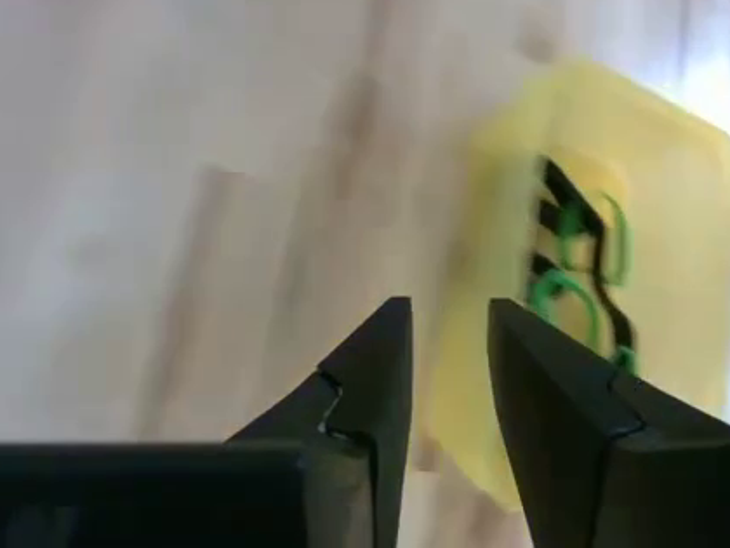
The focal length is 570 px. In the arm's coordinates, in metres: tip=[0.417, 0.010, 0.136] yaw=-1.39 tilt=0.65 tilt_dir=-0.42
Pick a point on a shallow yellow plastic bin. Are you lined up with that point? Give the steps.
Shallow yellow plastic bin: pixel (638, 150)
Going straight down, the gripper lands at: (297, 326)
Offset right in the picture: about 0.181 m
Offset up in the picture: about 0.096 m
Picture right, in the arm's axes = (cos(yaw), sin(yaw)) = (cos(-1.39), sin(-1.39)) = (0.180, -0.984)
Picture up, in the arm's axes = (-sin(yaw), cos(yaw)) = (0.984, 0.180)
Move = offset right * picture right + offset up * picture up = 0.181 * (0.180, -0.984) + 0.096 * (0.984, 0.180) = (0.127, -0.161) m
New position = tip + move = (0.417, 0.010) + (0.127, -0.161) = (0.544, -0.151) m
Distance to move = sqrt(0.127^2 + (-0.161)^2) = 0.205 m
Lined up (within 0.02 m)? 0.205 >= 0.02, so no
